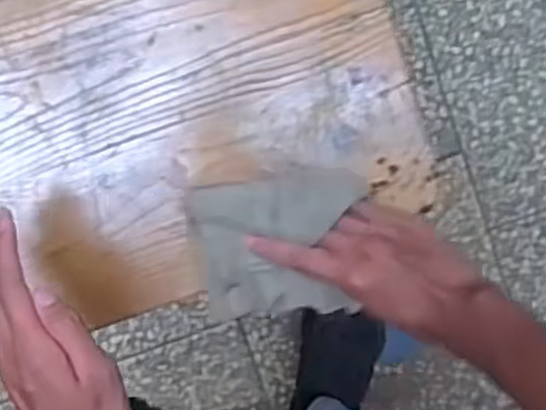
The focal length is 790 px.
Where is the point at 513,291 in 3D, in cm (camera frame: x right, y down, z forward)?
(36.6, 13.2, 122.6)

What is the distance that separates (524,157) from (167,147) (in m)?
0.723

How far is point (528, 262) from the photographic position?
1.215 meters

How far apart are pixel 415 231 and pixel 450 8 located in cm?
62.3

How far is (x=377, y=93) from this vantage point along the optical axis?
25.41 inches

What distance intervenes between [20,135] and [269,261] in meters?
0.224

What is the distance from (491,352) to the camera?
0.543m

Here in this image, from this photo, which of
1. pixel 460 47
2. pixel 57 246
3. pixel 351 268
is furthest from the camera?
pixel 460 47

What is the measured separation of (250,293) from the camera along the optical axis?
2.113 ft

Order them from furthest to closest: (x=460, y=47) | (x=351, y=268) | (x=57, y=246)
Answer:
(x=460, y=47) → (x=57, y=246) → (x=351, y=268)

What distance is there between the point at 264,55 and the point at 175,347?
26.21 inches

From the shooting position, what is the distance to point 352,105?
64.6cm

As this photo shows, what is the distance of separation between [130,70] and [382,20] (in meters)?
0.204

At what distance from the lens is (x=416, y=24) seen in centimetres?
116.2

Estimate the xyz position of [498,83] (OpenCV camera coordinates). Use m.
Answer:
(0.329, -0.177, 1.177)

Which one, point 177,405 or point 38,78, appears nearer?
point 38,78

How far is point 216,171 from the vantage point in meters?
0.643

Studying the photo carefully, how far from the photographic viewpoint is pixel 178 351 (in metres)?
1.196

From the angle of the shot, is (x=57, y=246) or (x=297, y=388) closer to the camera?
(x=57, y=246)

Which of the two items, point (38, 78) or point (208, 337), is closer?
point (38, 78)

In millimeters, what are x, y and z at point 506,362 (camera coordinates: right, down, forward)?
(154, 105, 532)

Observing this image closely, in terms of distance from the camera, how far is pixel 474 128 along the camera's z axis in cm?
118.3

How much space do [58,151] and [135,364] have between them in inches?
24.77
